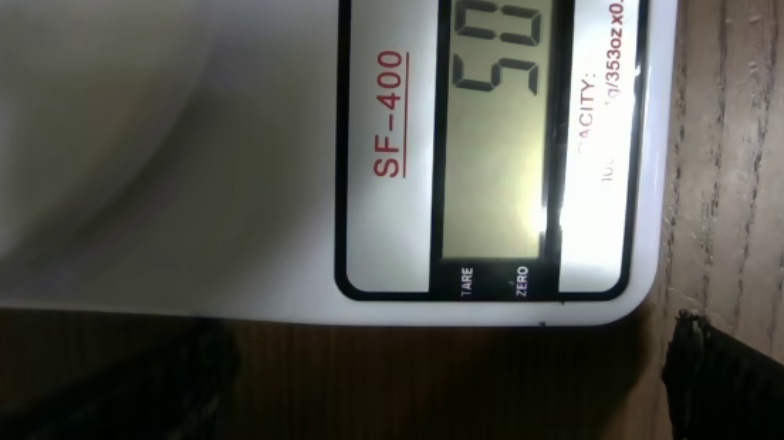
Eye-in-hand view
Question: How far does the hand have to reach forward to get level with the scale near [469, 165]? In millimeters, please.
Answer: 9

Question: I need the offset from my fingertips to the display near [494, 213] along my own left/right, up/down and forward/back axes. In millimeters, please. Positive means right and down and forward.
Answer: 9, -28, 6

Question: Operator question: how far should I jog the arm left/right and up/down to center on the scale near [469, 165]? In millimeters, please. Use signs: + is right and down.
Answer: 4, -37

